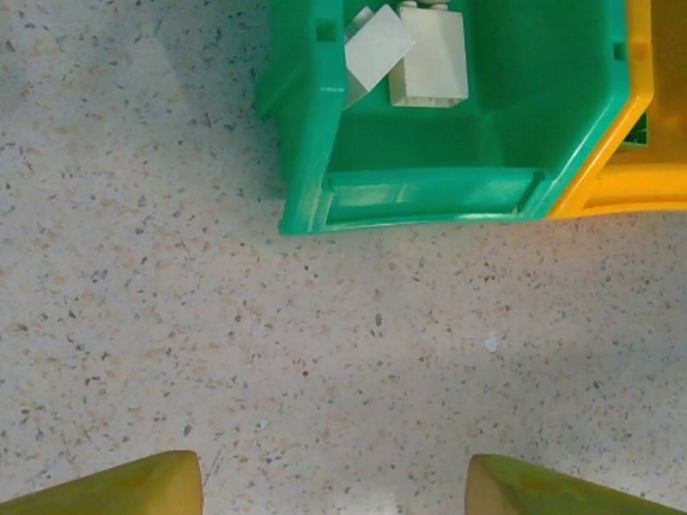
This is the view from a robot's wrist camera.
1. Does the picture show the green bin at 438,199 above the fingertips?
Yes.
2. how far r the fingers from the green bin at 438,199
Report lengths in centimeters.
14.7 centimetres.
